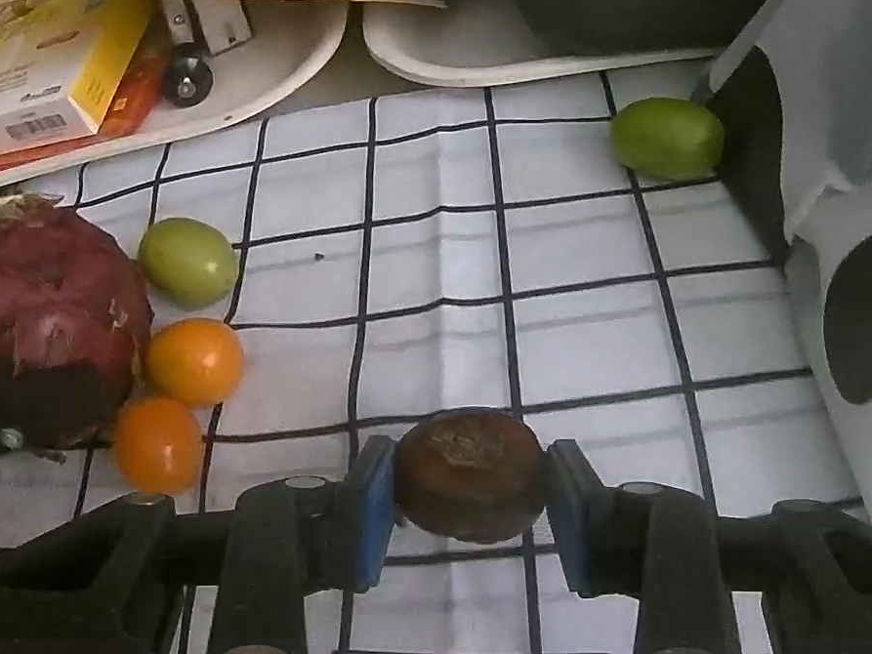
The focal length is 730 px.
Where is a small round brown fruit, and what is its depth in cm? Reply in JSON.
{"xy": [473, 484], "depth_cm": 13.1}
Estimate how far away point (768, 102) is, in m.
0.224
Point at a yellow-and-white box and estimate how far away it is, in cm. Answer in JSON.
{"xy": [43, 89], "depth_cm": 30.3}
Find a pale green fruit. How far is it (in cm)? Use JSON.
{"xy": [186, 262], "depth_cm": 23.0}
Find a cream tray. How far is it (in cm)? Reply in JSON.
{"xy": [297, 69], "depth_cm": 29.7}
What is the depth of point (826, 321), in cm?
17.5
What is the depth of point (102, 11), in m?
0.330
